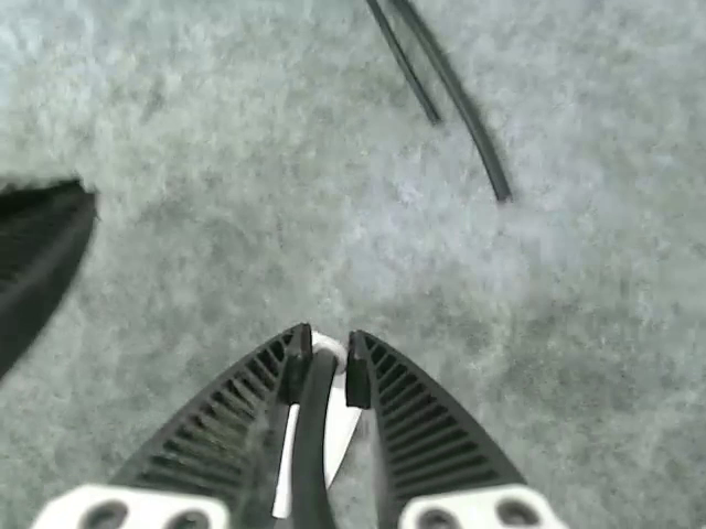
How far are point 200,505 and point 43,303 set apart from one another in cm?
7.2

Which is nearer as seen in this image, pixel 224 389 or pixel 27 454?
pixel 224 389

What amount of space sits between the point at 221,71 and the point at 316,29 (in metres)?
0.041

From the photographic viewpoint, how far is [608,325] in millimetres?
168

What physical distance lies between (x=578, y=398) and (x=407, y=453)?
0.101 meters

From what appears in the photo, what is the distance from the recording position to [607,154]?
0.179 metres

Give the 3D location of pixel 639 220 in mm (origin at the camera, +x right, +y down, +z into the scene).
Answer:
(101, -13, 174)

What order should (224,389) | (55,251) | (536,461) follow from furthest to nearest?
(536,461)
(55,251)
(224,389)

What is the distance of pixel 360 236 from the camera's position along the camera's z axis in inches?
7.13

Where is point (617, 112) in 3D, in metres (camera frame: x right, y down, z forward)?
(0.097, -0.053, 0.182)

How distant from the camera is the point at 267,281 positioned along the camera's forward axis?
18.1cm

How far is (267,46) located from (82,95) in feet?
0.253

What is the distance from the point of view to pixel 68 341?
18.4 centimetres

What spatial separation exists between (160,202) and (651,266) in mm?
177

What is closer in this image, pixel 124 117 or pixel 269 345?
pixel 269 345

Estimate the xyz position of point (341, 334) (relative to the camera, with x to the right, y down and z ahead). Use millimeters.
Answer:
(-2, 27, 175)

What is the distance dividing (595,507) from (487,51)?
163 millimetres

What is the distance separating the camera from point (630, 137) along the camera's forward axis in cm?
18.0

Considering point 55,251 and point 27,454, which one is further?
point 27,454

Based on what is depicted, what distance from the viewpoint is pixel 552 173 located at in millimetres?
180

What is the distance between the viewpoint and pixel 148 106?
199 mm

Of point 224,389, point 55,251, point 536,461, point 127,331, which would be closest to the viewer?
point 224,389

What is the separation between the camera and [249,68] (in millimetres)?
198
